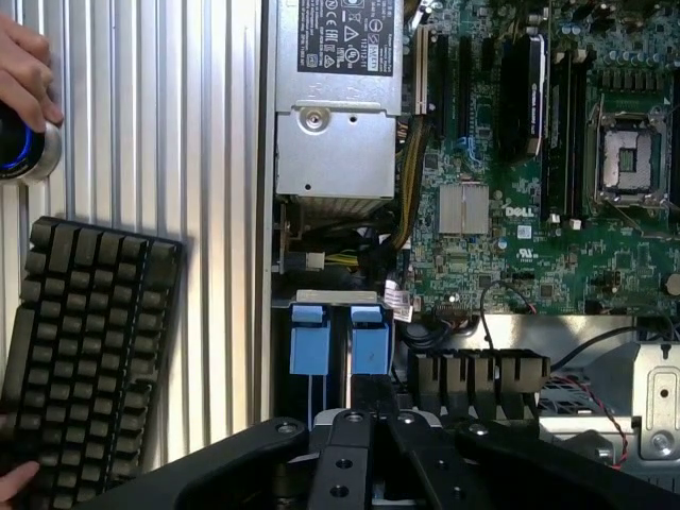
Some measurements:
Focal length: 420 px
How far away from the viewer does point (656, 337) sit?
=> about 373 mm
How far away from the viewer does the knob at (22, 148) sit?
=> about 341 mm
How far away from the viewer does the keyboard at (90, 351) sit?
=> about 348 mm
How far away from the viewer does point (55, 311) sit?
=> about 346 mm
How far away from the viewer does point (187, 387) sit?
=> about 391 mm
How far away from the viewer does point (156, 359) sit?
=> about 365 mm
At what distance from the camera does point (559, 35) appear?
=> about 373 mm
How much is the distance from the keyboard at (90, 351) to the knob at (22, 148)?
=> about 177 mm
